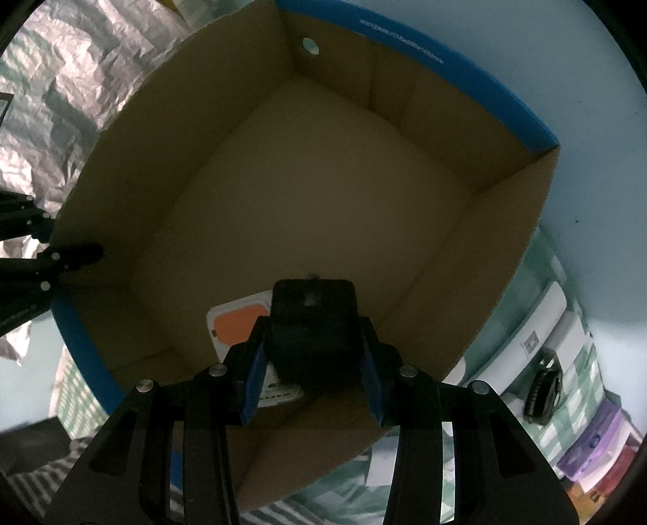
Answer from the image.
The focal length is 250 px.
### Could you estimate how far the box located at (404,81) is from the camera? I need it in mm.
129mm

